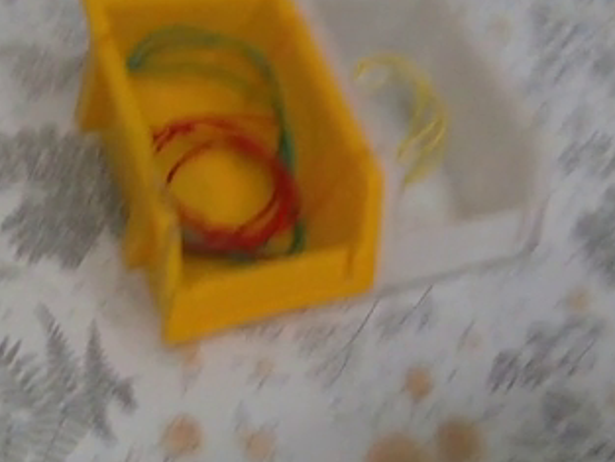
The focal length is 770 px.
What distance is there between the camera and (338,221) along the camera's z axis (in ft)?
1.37

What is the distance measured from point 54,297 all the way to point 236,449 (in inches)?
4.68

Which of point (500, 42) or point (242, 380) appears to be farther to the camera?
point (500, 42)

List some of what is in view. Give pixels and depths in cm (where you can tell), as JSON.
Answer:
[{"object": "clear tray", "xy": [511, 166]}, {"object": "yellow bin", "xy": [256, 284], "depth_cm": 37.9}, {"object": "yellow cable", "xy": [415, 116]}]

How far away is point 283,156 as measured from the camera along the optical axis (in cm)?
45.1

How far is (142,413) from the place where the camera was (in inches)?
14.47

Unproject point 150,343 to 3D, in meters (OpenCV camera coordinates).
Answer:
(-0.081, 0.057, 0.386)

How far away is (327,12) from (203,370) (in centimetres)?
22.8

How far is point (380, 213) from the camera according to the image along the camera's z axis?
398 mm

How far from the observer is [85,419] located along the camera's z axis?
35.5 centimetres

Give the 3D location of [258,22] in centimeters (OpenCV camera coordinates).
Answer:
(-2.9, -12.0, 43.8)

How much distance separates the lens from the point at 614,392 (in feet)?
1.59

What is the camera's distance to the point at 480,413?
0.44 meters

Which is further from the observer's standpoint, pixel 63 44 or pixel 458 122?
pixel 458 122

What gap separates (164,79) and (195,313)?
16.3cm

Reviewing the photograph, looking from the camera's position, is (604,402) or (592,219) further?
(592,219)

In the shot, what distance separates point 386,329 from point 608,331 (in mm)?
158

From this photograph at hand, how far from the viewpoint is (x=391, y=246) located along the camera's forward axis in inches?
16.43
